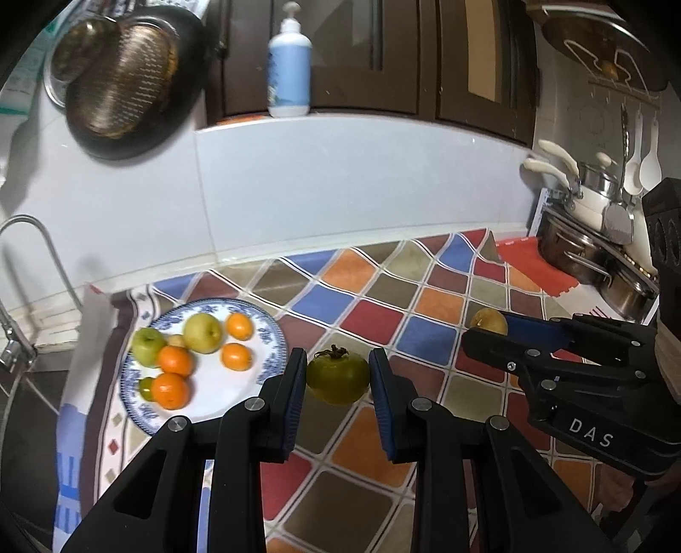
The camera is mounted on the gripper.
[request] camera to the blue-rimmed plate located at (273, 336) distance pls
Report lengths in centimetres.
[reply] 29.9
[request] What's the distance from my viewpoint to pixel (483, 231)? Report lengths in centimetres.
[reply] 47.3
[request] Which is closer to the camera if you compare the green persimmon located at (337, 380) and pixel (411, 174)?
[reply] green persimmon located at (337, 380)
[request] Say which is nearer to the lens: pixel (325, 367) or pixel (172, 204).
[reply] pixel (325, 367)
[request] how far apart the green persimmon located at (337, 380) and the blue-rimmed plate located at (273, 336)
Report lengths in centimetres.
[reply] 20.4
